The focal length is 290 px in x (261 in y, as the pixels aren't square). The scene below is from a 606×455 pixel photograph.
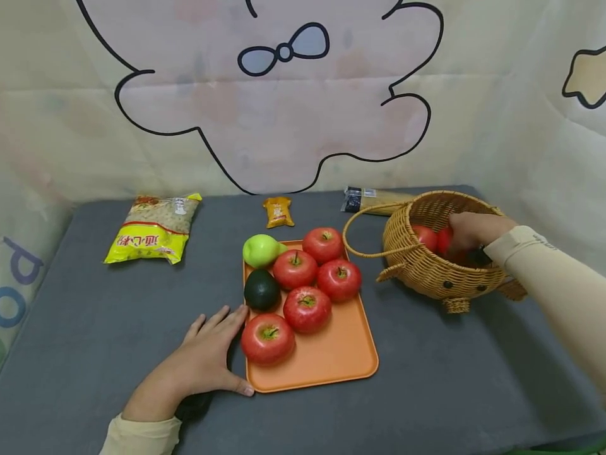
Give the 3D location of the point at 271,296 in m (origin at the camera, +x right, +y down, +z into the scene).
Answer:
(-0.056, 0.135, 0.522)

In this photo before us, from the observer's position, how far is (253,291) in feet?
1.673

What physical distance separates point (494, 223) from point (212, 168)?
57.4 centimetres

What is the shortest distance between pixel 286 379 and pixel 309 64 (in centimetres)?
59.3

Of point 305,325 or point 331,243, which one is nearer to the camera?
point 305,325

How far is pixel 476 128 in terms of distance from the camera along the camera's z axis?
0.675m

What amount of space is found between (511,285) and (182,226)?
655 mm

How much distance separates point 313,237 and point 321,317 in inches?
6.81

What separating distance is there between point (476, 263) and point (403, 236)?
13.5 centimetres

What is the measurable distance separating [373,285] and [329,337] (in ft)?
0.519

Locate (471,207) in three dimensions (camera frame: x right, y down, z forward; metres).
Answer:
(0.347, -0.046, 0.596)

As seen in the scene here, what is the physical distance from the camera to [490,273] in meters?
0.474

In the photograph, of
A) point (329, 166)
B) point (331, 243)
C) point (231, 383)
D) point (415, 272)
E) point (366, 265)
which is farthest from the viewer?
point (329, 166)

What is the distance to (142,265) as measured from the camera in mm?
599

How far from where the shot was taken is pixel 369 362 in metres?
0.483

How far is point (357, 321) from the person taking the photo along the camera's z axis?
0.531 metres

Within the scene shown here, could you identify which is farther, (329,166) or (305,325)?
(329,166)

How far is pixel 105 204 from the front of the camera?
73.0 centimetres

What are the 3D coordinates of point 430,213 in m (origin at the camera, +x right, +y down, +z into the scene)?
(0.292, -0.036, 0.665)

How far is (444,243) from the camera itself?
59.0cm

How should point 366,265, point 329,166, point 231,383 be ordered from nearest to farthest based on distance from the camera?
point 231,383
point 366,265
point 329,166

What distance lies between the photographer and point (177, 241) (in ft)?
1.976

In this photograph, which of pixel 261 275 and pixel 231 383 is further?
pixel 261 275
